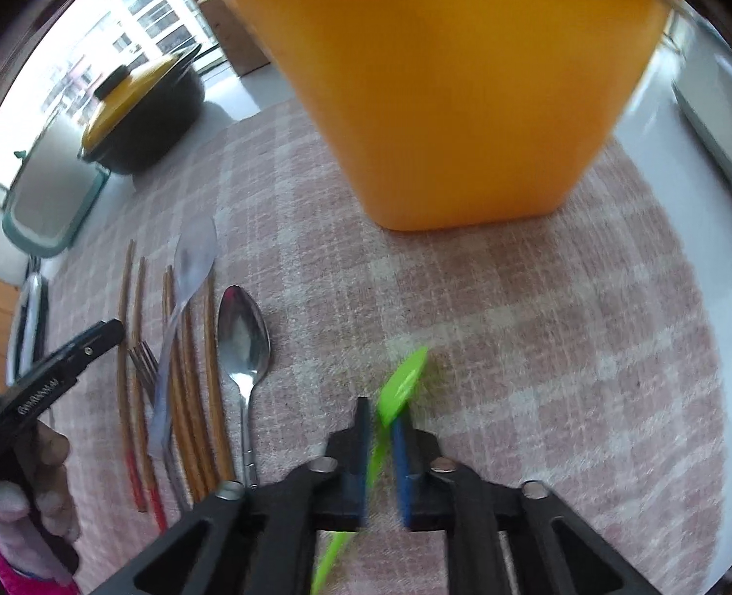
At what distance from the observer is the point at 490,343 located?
126 millimetres

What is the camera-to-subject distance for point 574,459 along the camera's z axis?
9.9 centimetres

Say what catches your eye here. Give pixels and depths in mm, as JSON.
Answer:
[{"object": "green plastic spoon", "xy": [402, 378], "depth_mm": 116}, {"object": "orange cup", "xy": [447, 94], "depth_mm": 65}]

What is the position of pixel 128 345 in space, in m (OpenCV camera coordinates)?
(-0.183, 0.031, 0.177)

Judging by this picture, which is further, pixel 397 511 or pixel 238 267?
pixel 238 267

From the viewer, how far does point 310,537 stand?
51mm

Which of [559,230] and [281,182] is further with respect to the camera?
[281,182]

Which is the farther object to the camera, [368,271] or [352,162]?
[368,271]

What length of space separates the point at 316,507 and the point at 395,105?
0.107m

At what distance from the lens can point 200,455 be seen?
0.448ft

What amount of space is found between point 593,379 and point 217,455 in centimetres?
19.8

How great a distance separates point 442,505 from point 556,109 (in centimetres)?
11.7

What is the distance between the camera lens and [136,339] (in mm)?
176

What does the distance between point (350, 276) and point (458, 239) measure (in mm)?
57

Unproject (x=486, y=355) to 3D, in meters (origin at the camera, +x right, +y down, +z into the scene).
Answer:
(0.054, 0.025, 0.125)

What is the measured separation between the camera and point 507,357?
0.122 meters

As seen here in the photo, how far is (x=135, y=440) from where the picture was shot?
0.153m

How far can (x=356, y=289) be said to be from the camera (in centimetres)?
14.8
